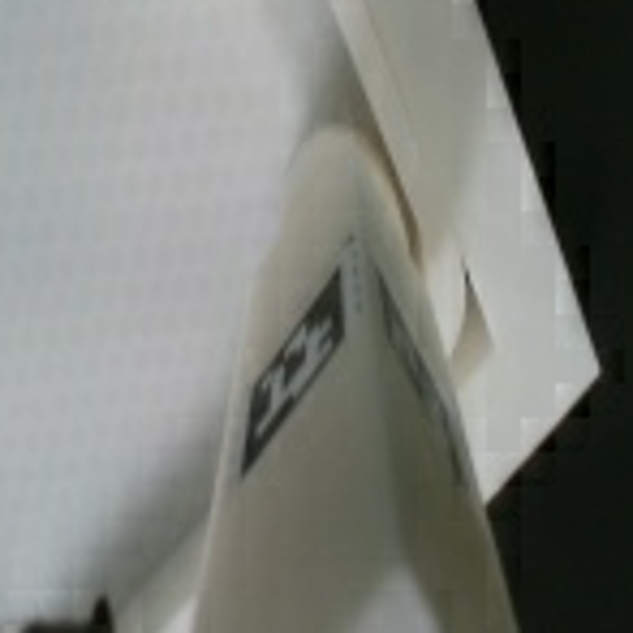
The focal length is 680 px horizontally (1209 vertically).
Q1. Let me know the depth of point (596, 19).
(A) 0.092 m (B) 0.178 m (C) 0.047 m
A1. (B)

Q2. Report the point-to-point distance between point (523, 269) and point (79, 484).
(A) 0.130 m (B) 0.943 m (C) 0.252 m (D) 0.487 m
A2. (A)

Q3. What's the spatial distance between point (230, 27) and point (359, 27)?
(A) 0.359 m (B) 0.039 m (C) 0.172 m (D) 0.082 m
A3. (B)

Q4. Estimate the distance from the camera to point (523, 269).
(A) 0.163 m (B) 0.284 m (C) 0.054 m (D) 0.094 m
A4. (A)

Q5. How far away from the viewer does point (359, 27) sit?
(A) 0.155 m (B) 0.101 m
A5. (A)

